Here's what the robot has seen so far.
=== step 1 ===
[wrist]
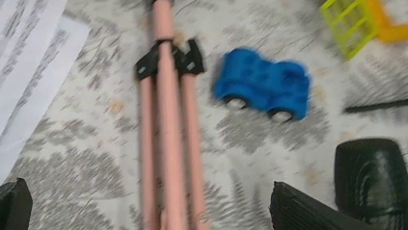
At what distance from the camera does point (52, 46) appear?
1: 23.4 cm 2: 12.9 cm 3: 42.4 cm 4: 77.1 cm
3
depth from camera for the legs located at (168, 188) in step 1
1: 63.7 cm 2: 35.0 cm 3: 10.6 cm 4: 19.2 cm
2
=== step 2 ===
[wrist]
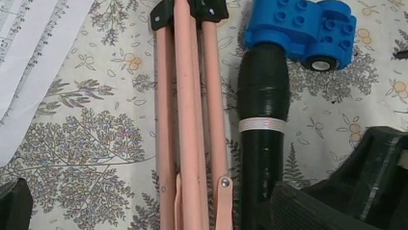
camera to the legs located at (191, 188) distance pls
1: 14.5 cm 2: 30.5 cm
2
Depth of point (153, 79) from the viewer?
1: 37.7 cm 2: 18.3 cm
1
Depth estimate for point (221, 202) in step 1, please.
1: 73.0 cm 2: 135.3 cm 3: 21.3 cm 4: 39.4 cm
4
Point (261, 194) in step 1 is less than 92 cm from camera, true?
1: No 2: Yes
2
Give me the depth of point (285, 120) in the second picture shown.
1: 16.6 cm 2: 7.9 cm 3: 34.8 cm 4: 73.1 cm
3
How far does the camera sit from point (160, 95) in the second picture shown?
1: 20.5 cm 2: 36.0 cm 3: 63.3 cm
2
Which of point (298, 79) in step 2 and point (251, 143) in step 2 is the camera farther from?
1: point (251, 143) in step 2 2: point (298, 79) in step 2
2
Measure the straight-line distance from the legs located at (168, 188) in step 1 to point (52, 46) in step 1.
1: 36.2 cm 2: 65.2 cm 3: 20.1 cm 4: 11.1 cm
3
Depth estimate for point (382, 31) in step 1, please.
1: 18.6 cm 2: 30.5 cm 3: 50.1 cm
3
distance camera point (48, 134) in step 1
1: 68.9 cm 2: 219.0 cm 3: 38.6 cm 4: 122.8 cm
3
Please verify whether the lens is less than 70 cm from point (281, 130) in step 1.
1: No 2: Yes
2
